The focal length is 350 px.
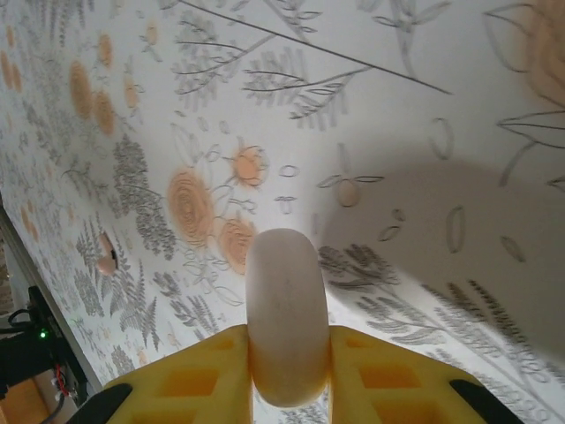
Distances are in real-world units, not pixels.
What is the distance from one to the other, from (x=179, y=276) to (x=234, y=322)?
0.165ft

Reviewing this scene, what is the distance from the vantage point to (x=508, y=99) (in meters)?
0.08

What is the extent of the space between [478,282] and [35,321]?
60.9cm

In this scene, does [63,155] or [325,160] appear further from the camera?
[63,155]

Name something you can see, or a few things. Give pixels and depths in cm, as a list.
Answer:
- pale round disc (107, 265): 26.4 cm

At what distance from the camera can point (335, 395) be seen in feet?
0.23

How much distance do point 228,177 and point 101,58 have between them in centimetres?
13.4

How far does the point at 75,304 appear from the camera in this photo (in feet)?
1.28

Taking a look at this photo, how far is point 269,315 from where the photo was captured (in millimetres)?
78

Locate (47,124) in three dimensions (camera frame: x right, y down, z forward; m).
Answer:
(-0.222, -0.082, 0.318)

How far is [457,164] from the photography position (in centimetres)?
8.9

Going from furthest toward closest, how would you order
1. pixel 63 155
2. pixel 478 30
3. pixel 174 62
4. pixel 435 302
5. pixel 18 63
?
pixel 18 63 → pixel 63 155 → pixel 174 62 → pixel 435 302 → pixel 478 30

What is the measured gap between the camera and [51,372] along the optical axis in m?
0.62

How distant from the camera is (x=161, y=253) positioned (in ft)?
0.70

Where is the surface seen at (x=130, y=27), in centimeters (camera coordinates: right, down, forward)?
(-8.3, -9.9, 18.4)

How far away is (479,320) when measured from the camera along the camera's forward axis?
94 mm

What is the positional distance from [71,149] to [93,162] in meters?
0.05

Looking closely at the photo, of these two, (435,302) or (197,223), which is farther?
(197,223)
